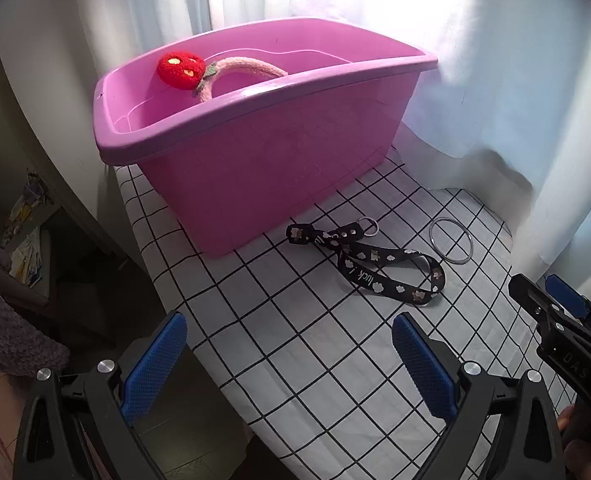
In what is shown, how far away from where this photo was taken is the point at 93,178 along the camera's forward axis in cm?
51.9

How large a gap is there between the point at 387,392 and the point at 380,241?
0.173 metres

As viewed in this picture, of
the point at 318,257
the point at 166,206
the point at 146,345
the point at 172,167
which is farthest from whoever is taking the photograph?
the point at 166,206

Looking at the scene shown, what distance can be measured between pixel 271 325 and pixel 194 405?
85.1 centimetres

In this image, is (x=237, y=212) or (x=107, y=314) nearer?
(x=237, y=212)

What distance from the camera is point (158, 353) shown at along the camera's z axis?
0.079m

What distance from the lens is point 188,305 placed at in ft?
0.817

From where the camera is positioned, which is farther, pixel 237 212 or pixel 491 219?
pixel 491 219

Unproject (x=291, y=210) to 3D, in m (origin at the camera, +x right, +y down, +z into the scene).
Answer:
(-0.005, -0.034, 0.300)

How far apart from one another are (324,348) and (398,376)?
0.083 metres

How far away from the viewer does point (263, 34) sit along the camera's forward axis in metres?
0.298

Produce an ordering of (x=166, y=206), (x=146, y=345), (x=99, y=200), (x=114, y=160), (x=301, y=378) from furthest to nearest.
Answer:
(x=99, y=200) > (x=166, y=206) > (x=301, y=378) > (x=114, y=160) > (x=146, y=345)

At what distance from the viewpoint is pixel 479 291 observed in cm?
26.2

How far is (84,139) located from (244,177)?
56.8 centimetres

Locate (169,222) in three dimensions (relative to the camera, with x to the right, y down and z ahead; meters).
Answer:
(-0.163, -0.023, 0.303)

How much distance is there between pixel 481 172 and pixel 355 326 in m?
0.313

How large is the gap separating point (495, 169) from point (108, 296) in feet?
4.818

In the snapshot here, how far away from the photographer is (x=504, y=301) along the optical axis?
9.90 inches

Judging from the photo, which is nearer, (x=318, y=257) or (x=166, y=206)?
(x=318, y=257)

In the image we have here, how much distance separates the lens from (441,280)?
0.259 metres

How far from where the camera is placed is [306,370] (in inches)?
8.70

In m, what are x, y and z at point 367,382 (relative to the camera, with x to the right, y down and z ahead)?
(0.071, 0.138, 0.214)

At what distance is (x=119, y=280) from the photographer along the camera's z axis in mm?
1046
